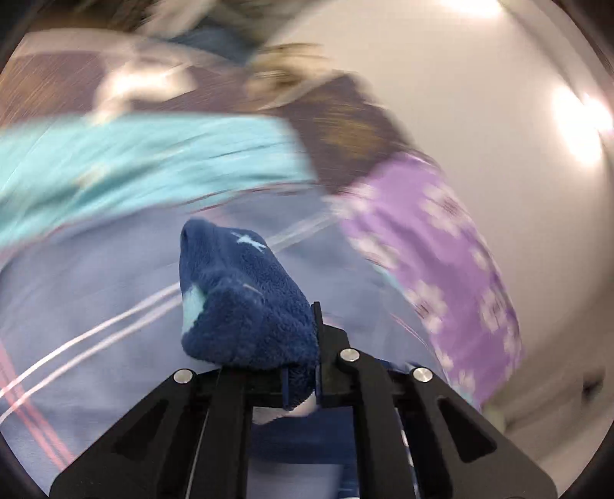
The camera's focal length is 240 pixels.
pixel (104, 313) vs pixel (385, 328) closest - Pixel (104, 313).
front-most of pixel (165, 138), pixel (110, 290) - Pixel (110, 290).
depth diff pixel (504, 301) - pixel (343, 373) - 800 millimeters.
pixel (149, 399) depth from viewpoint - 50 millimeters.
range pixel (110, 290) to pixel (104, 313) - 22 millimeters.
